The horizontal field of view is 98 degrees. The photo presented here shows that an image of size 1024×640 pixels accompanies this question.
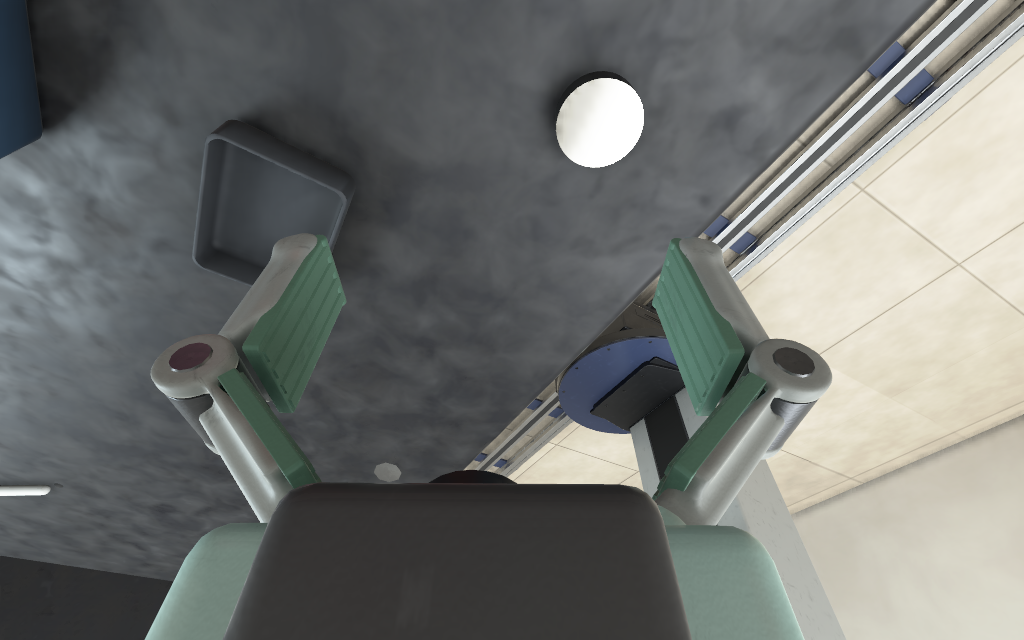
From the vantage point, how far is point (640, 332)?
3.753 ft

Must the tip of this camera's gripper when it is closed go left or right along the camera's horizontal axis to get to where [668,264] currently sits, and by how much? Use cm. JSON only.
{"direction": "right", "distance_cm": 4.9}

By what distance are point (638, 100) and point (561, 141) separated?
5.2 centimetres

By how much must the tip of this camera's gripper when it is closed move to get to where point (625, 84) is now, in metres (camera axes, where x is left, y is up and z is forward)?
(-0.073, 0.128, 0.138)

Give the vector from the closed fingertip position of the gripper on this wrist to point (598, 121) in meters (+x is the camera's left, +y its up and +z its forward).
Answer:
(-0.059, 0.112, 0.153)

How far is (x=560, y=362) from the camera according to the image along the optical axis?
0.47 meters

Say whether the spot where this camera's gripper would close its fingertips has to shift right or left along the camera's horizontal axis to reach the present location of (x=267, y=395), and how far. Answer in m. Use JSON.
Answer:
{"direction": "left", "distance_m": 0.057}

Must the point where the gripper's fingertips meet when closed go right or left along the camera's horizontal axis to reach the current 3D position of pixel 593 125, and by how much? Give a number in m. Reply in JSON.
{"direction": "right", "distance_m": 0.056}

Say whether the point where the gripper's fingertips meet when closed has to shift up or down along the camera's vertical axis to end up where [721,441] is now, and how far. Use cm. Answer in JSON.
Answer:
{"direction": "down", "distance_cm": 3.7}

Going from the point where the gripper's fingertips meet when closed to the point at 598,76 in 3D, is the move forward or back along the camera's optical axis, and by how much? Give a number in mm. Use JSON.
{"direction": "forward", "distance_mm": 139}

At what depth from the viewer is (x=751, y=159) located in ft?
1.05

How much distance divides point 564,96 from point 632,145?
55 millimetres

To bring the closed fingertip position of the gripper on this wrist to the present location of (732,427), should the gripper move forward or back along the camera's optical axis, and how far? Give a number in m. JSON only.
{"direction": "back", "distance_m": 0.054}

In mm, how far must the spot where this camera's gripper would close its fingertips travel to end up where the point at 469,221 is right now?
231

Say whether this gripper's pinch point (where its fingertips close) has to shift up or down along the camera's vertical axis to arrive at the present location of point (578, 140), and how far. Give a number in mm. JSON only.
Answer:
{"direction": "up", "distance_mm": 103}

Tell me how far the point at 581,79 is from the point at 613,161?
5.6 centimetres

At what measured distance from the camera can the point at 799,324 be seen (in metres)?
1.43

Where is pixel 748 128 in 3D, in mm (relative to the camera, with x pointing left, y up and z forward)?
(-161, 130, 306)

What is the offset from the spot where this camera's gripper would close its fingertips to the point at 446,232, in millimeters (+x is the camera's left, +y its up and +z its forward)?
(49, 55, 227)

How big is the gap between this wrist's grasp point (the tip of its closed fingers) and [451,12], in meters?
0.21
